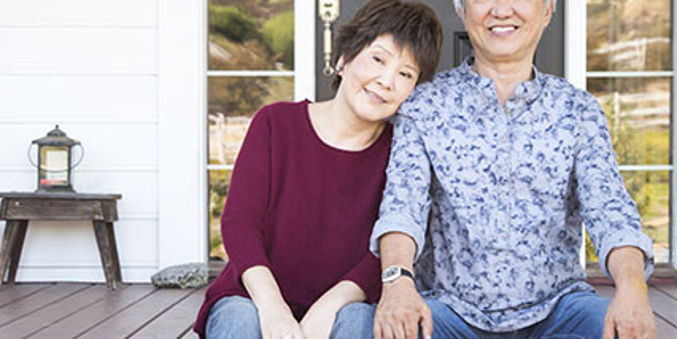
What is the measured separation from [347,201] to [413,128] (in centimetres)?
20

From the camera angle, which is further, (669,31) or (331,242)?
(669,31)

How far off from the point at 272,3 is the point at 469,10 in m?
1.70

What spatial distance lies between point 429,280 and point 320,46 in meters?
1.67

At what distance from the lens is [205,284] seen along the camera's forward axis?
3370mm

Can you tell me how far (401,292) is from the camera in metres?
1.66

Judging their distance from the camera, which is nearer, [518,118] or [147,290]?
[518,118]

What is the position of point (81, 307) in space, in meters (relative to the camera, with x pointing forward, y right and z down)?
(2.91, -0.80, 0.43)

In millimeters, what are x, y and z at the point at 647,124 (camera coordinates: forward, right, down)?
(3520, 1162, -167)

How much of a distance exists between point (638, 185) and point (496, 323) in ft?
6.28

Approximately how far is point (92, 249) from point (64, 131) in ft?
1.48

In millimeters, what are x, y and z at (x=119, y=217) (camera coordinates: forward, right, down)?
(3465, -815, 178)

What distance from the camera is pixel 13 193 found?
130 inches

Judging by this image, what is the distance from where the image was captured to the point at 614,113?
353 cm

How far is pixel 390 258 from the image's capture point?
1.73 meters

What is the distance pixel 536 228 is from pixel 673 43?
194 cm

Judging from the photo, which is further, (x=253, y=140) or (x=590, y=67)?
(x=590, y=67)

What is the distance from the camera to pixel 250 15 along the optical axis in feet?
11.5

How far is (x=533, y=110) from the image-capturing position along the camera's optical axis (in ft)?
6.14

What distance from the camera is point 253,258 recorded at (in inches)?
70.6

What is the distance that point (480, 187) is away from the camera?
184cm
